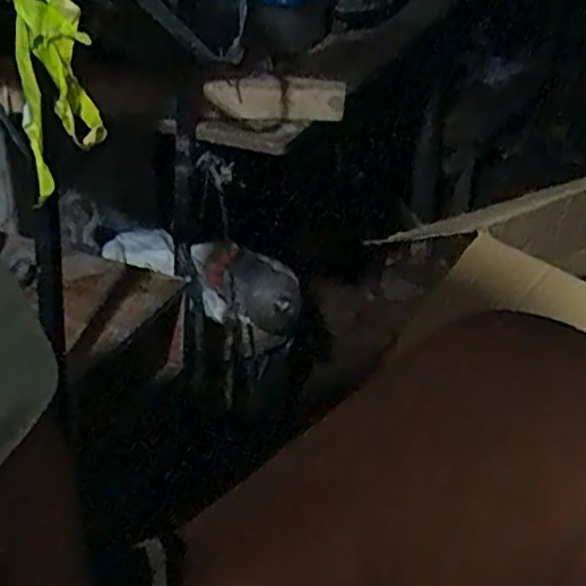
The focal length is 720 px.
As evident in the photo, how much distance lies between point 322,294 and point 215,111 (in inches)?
35.23

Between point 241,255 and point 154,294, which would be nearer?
point 154,294

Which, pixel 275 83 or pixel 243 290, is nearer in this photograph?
pixel 275 83

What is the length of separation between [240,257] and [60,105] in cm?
54.9

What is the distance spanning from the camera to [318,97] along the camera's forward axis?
72.3 cm

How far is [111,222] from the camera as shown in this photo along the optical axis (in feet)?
3.896

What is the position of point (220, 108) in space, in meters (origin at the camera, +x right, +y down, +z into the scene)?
(-0.073, -0.184, 0.714)

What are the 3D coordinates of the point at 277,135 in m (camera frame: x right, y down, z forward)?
(-0.015, -0.156, 0.712)

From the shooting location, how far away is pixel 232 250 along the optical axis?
106.2cm

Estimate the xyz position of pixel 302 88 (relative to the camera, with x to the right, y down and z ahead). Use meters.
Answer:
(0.010, -0.203, 0.716)

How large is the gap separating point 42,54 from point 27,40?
0.013 m

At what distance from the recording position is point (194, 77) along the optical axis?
697 mm

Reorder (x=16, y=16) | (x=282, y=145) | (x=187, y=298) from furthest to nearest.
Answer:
(x=187, y=298) > (x=282, y=145) > (x=16, y=16)

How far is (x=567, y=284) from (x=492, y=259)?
72 millimetres

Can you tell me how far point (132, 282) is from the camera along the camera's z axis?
0.768 metres

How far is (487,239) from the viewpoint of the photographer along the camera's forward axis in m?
0.591

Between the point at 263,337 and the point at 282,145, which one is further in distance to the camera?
the point at 263,337

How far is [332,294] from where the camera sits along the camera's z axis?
1581mm

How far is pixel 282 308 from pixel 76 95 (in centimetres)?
54.0

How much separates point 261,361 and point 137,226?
31.6 cm

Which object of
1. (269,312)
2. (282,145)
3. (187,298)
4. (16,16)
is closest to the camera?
(16,16)

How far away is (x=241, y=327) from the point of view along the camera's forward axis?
3.444 ft

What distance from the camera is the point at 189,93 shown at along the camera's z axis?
0.710m
